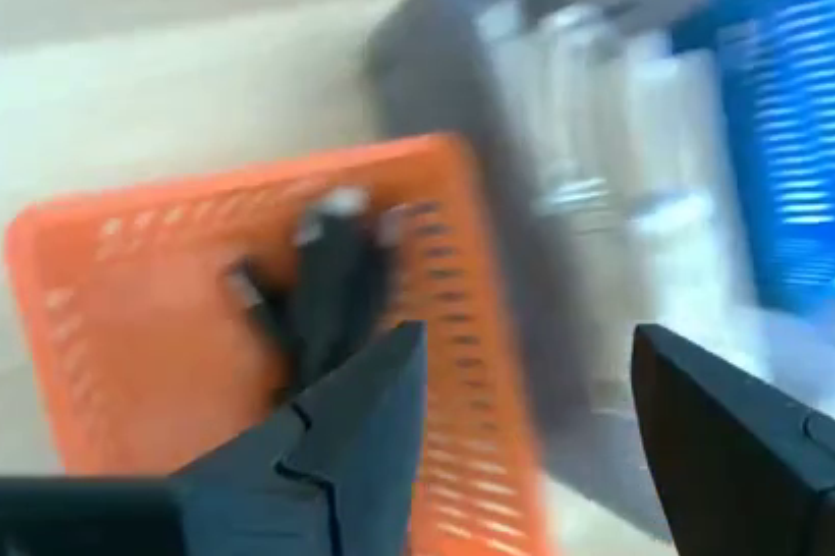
what sideways move puts the gripper in line with the orange basket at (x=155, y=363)?
Left by 0.100 m.
Tell me the up/down offset of the orange basket relative to the end effector's line of sight in the wrist image.
Down by 0.043 m.
Distance the end effector must still advance to draw level with the orange basket?
0.068 m.
